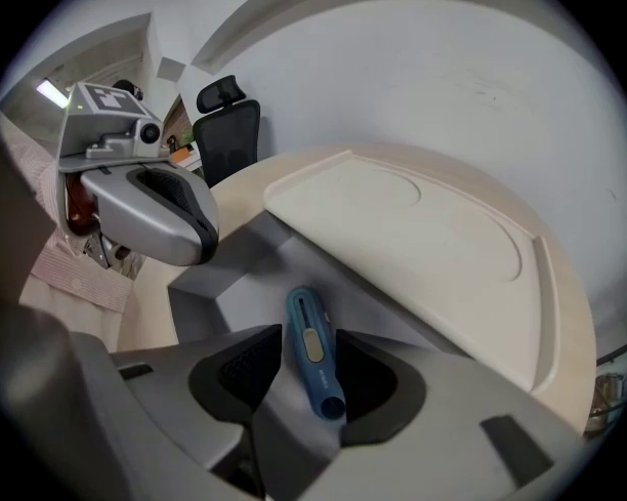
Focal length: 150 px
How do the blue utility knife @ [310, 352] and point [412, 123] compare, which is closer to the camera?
the blue utility knife @ [310, 352]
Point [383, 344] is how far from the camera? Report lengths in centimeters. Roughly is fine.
7 centimeters
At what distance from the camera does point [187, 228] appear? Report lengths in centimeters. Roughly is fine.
8 centimeters
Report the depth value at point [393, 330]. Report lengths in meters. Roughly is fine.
0.12 meters
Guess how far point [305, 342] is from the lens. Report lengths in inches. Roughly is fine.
4 inches
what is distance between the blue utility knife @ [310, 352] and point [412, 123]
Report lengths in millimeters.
711 millimeters
